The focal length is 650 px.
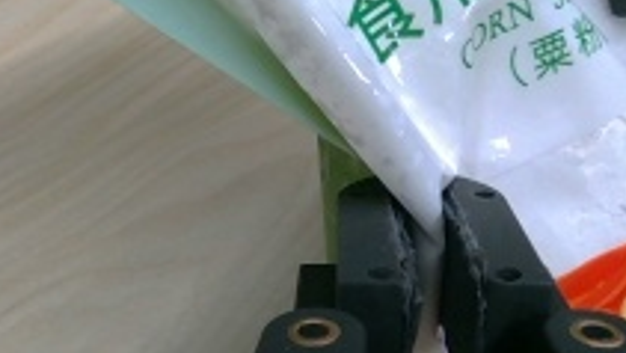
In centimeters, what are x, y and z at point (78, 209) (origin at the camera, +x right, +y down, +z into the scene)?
(-6.9, 1.0, 19.7)

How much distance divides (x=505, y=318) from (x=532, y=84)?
0.045 m

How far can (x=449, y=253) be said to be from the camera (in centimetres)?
9.2

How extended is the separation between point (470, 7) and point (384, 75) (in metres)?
0.018

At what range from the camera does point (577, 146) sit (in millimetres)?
102

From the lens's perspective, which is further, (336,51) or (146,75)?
(146,75)

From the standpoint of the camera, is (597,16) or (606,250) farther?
(597,16)

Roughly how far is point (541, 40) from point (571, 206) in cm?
2.7

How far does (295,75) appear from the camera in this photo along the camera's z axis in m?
0.092

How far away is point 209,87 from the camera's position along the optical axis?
245mm

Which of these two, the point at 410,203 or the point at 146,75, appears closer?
the point at 410,203

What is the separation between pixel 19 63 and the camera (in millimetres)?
236

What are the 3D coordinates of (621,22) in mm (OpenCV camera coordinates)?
(63, -32, 128)

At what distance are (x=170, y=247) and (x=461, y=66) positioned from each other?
12.0cm

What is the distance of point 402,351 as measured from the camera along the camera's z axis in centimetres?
7.8

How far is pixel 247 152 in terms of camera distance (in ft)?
0.739

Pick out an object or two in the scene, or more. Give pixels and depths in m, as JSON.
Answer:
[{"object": "bag", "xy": [473, 25], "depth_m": 0.099}]

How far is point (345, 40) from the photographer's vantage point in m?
0.091
